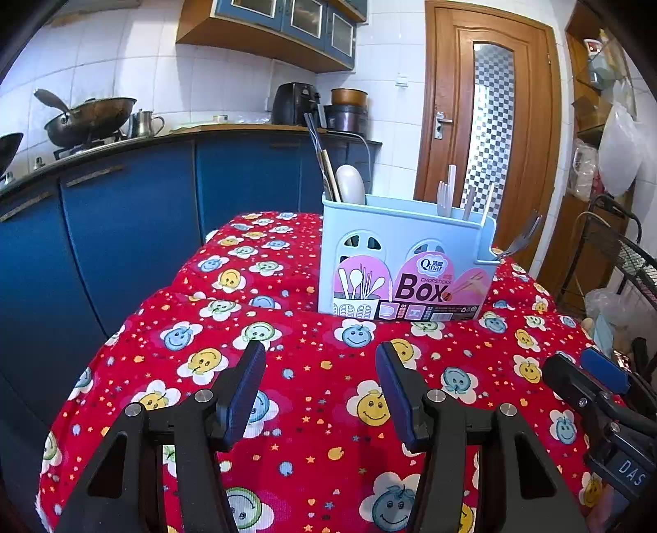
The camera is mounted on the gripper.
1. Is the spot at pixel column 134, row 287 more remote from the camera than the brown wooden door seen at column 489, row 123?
no
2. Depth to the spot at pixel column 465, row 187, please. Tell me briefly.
About 127.4 cm from the camera.
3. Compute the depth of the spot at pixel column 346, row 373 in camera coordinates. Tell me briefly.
Roughly 18.4 cm from the viewpoint.
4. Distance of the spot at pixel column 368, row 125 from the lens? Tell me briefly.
142.0 cm, roughly.
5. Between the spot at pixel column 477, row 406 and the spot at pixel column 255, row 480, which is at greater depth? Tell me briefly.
The spot at pixel column 477, row 406, by depth.
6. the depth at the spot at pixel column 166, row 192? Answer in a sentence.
It's roughly 53.8 cm from the lens.
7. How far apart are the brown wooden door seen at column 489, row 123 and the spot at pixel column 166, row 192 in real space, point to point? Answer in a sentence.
They're about 159.2 cm apart.
